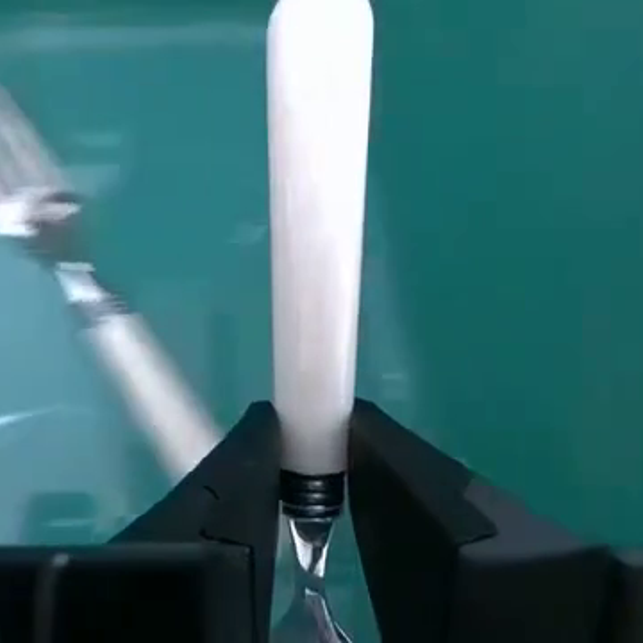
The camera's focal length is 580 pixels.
The distance from the fingertips to the white-handled fork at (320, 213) is four centimetres.
